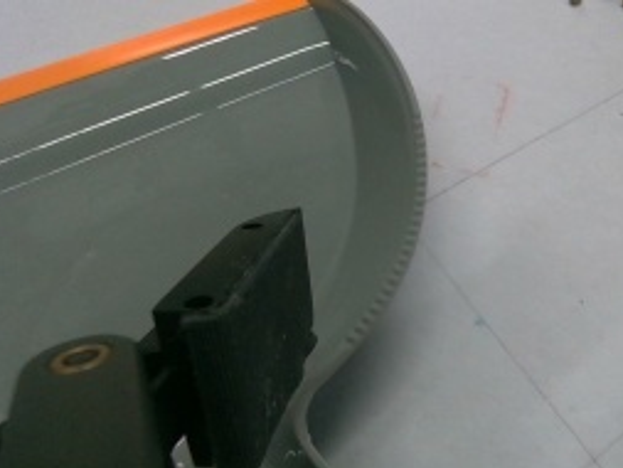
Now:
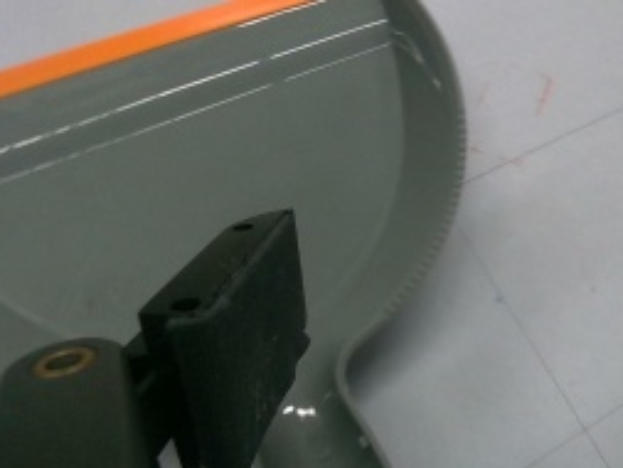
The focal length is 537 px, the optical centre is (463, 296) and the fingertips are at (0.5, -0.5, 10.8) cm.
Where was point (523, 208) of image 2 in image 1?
[494, 221]
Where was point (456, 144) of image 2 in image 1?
[415, 157]
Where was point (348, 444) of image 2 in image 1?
out of view
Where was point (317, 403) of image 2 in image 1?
[278, 465]
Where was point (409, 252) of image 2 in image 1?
[373, 278]
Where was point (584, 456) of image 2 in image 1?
out of view
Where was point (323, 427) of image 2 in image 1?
out of view
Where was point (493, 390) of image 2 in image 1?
[484, 425]
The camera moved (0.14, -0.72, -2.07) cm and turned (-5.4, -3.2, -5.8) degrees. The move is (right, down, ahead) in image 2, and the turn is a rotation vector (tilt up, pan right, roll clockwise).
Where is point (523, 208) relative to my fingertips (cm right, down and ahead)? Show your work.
In image 1: (494, 221)
Lens distortion: small
Without the rotation = (494, 221) rotated by (5.4, 3.2, 5.8) degrees = (535, 173)
Disparity in y = 173 - 208 = -35 px
Pixels from centre = 173 - 296 = -123 px
Depth = (focal length · move down - pixels from centre · move ahead) / disparity = (537 · (-0.72) - (-123) · (-2.07)) / (-35) = (-386.64 - 254.61) / (-35) = -641.25 / (-35) = 18.3 cm
Right of the camera = (x - centre x) · depth / focal length = (523 - 463) · 18.3 / 537 = 2.0 cm
Down from the camera = (y - centre y) · depth / focal length = (208 - 296) · 18.3 / 537 = -3.0 cm
Offset = (right, down, depth) - fingertips = (2.0, -3.0, 18.3) - (0.5, -0.5, 10.8) = (1.5, -2.5, 7.5) cm
Between the fingers? no
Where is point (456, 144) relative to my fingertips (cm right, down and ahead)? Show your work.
In image 1: (415, 157)
Lens distortion: small
Without the rotation = (415, 157) rotated by (5.4, 3.2, 5.8) degrees = (461, 99)
Disparity in y = 99 - 144 = -45 px
Pixels from centre = 99 - 296 = -197 px
Depth = (focal length · move down - pixels from centre · move ahead) / disparity = (537 · (-0.72) - (-197) · (-2.07)) / (-45) = (-386.64 - 407.79) / (-45) = -794.43 / (-45) = 17.7 cm
Right of the camera = (x - centre x) · depth / focal length = (456 - 463) · 17.7 / 537 = -0.2 cm
Down from the camera = (y - centre y) · depth / focal length = (144 - 296) · 17.7 / 537 = -5.0 cm
Offset = (right, down, depth) - fingertips = (-0.2, -5.0, 17.7) - (0.5, -0.5, 10.8) = (-0.7, -4.5, 6.9) cm
Between the fingers? no
